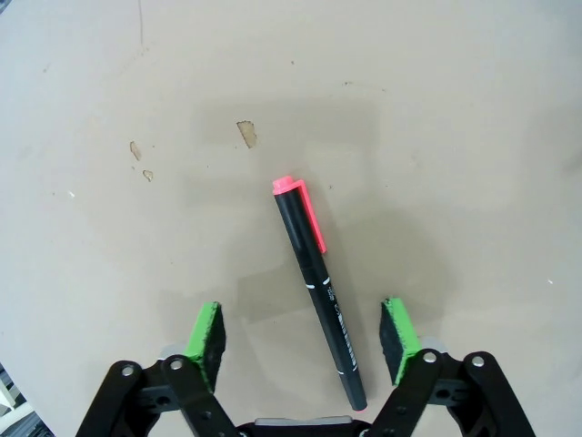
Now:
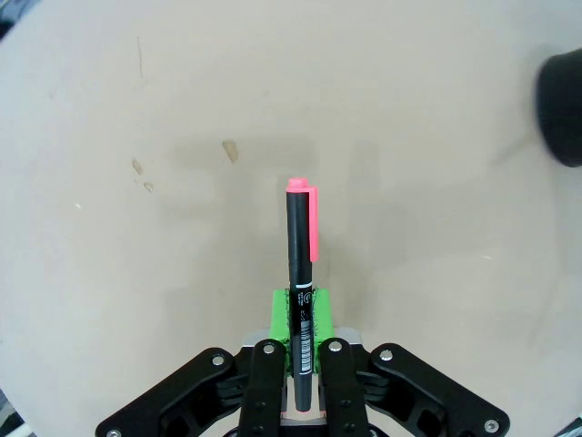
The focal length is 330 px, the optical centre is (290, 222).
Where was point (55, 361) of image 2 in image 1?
[58, 355]
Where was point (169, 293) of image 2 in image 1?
[173, 299]
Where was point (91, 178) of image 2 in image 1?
[86, 163]
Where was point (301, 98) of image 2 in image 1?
[339, 69]
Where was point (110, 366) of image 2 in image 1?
hidden
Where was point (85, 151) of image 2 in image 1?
[80, 132]
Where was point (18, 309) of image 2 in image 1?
[20, 299]
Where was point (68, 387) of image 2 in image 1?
[72, 381]
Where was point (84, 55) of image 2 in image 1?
[79, 22]
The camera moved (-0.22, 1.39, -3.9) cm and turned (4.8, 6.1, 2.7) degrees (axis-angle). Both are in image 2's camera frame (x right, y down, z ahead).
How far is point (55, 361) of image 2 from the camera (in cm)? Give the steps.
Match in image 1: (58, 355)
Lens distortion: too large to triangulate
Estimated depth ≈ 21.6 cm
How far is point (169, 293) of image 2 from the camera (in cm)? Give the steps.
Match in image 1: (173, 299)
Lens distortion: too large to triangulate
Estimated depth ≈ 19.7 cm
